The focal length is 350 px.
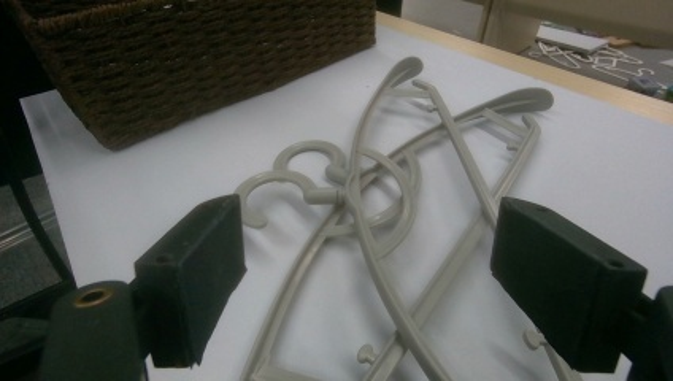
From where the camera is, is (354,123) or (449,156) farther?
(354,123)

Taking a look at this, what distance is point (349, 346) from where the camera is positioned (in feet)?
0.659

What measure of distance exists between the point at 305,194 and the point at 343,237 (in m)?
0.043

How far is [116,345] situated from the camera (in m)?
0.051

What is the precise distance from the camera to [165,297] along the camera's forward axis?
6.6 centimetres

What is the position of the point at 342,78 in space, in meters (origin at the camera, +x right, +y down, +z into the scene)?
(0.008, -0.142, 0.438)

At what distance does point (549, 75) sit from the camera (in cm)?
46.3

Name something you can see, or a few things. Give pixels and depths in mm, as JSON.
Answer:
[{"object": "basket", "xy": [199, 54], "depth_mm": 350}]

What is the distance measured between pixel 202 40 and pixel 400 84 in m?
0.227

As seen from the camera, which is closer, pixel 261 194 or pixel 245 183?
pixel 245 183

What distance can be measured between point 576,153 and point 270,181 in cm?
27.8

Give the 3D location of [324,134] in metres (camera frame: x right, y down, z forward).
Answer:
(-0.011, -0.058, 0.353)

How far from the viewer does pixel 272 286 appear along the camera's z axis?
0.231 metres

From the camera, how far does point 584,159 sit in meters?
0.308

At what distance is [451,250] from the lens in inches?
9.68

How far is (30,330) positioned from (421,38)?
60.0 cm

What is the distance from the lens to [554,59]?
6.235 feet

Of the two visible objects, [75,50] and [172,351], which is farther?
[75,50]
